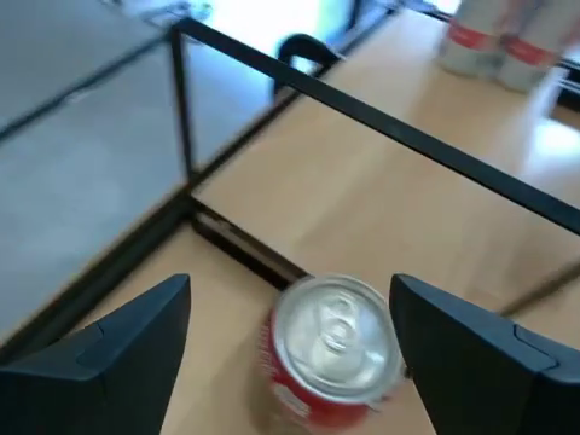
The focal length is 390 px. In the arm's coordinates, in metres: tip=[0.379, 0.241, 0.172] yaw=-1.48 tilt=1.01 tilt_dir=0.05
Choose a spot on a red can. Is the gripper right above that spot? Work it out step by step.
Red can: pixel (334, 338)
Spot straight below the gripper: (269, 359)
Error right in the image ~ 0.026 m
Error up in the image ~ 0.008 m
Image right, in the arm's axes = (cos(yaw), sin(yaw)) = (cos(-1.48), sin(-1.48)) = (0.091, -0.996)
Image up, in the arm's axes = (-sin(yaw), cos(yaw)) = (0.996, 0.091)
Move = error right * image right + error up * image up = 0.026 * (0.091, -0.996) + 0.008 * (0.996, 0.091) = (0.010, -0.025) m
Target = tip + move = (0.379, 0.241) + (0.010, -0.025) = (0.389, 0.216) m
Distance to move = sqrt(0.010**2 + (-0.025)**2) = 0.027 m
Lined up (within 0.02 m)? 0.027 >= 0.02, so no
